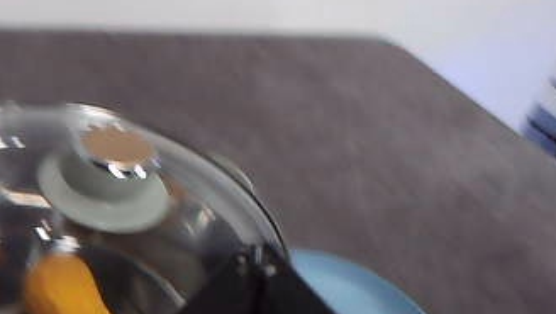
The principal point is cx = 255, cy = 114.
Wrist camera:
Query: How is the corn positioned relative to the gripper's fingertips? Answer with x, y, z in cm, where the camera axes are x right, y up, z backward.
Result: (-10.4, -8.1, -29.4)
